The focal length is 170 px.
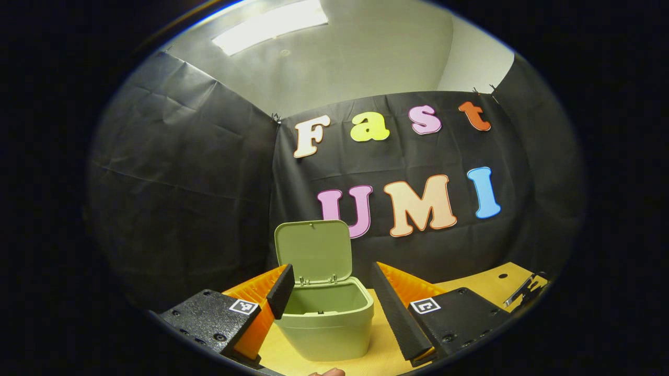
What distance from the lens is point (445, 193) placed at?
69.3 cm

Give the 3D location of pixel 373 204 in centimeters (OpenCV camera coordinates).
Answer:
(19.9, 8.5, 81.6)

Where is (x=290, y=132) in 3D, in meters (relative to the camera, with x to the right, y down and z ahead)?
(-0.322, -0.474, 1.108)

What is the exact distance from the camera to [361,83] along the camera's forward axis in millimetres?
1336

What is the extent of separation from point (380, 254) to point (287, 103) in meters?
1.54

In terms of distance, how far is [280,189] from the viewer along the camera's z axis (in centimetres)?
103.5

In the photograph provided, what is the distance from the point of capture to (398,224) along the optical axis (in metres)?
0.76

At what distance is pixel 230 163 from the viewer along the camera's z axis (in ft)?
2.27

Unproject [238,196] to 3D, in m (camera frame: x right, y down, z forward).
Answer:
(-0.485, 0.037, 0.737)

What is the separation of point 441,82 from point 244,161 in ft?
7.53

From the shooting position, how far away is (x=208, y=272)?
1.477ft

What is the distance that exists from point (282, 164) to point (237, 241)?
632mm

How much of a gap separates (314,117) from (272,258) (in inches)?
43.92

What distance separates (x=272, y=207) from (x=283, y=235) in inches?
27.93

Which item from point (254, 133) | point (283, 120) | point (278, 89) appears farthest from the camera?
point (278, 89)

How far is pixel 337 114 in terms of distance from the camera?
101.3cm

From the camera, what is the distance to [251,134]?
34.01 inches

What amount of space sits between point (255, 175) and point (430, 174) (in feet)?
3.16

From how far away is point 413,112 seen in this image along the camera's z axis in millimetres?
834

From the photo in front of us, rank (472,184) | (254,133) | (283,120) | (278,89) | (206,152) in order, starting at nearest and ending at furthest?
(206,152) < (472,184) < (254,133) < (283,120) < (278,89)

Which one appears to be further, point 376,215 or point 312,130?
point 312,130

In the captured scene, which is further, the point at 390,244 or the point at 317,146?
the point at 317,146

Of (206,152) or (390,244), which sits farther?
(390,244)
